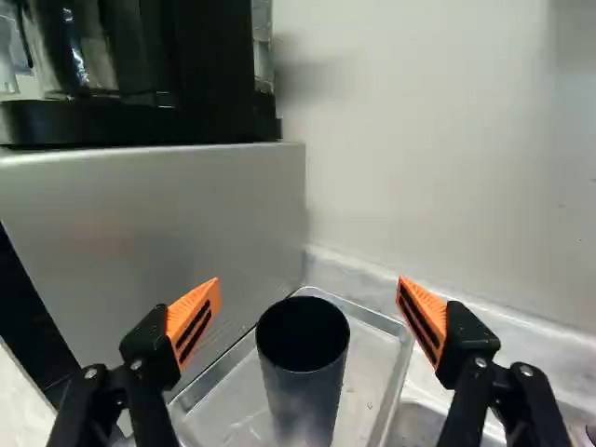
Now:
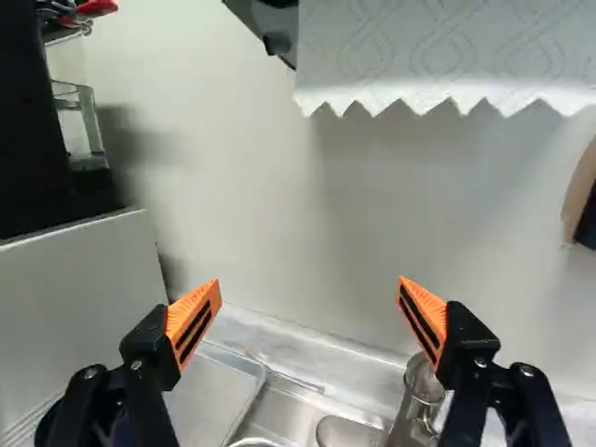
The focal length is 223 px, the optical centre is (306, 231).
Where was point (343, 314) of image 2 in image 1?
[526, 279]
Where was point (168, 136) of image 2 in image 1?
[328, 66]
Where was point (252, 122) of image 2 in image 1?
[453, 32]
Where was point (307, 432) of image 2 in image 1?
hidden
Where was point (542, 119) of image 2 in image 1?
out of view
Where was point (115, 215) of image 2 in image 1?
[285, 142]
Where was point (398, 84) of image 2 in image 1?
out of view
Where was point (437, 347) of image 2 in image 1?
on the gripper
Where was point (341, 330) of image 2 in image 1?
[516, 299]
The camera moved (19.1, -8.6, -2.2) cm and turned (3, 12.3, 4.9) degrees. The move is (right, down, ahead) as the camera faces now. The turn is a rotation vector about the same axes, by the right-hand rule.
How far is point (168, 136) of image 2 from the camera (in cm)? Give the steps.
In image 1: (328, 66)
Lens distortion: small
Corrected for the turn = (328, 66) rotated by (-3, -12.3, -4.9) degrees = (267, 83)
Disparity in x = 267 - 168 = 99 px
Pixels from centre = 267 - 306 = -39 px
Depth = (focal length * move right - pixels from centre * move ahead) / disparity = (223 * 19.1 - (-39) * (-2.2)) / 99 = (4259.3 - 85.8) / 99 = 4173.5 / 99 = 42.2 cm
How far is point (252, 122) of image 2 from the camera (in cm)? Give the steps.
In image 1: (453, 32)
Lens distortion: too large to triangulate
Depth by eye ≈ 35.4 cm
